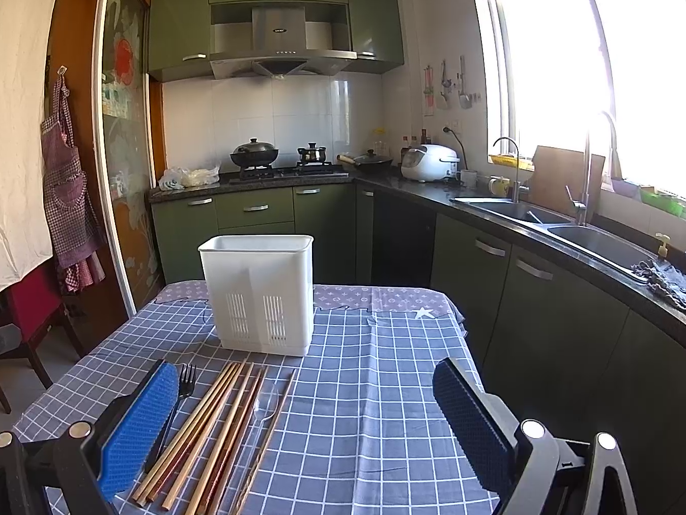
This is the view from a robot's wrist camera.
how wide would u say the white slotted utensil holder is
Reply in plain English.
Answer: 14.2 cm or so.
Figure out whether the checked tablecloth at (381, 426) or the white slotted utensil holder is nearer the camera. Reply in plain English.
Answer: The checked tablecloth.
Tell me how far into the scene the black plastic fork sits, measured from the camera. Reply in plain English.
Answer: I'd say 38.6 cm.
